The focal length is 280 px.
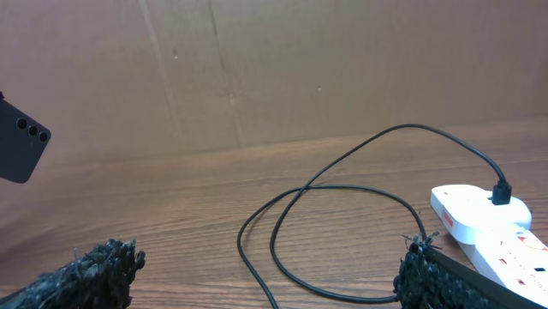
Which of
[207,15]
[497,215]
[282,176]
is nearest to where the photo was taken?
[497,215]

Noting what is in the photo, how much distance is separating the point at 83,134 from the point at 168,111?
0.804 feet

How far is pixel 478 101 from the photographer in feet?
1.833

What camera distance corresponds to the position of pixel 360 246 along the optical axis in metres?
0.327

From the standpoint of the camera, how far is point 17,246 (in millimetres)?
447

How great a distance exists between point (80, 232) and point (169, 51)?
1.257 feet

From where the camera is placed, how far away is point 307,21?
531 millimetres

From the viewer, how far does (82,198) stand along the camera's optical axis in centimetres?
55.8

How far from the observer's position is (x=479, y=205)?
27.7cm

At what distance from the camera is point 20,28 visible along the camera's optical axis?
602 mm

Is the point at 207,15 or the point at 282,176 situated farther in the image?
the point at 207,15

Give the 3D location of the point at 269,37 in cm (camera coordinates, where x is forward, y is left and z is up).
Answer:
(55.4, 0.4, 23.0)

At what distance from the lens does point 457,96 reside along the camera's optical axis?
55.9 cm

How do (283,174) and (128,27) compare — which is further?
(128,27)

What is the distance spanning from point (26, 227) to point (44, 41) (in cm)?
40.1

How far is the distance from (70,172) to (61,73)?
9.54 inches

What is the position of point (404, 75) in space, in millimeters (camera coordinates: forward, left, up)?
(553, -266, 156)
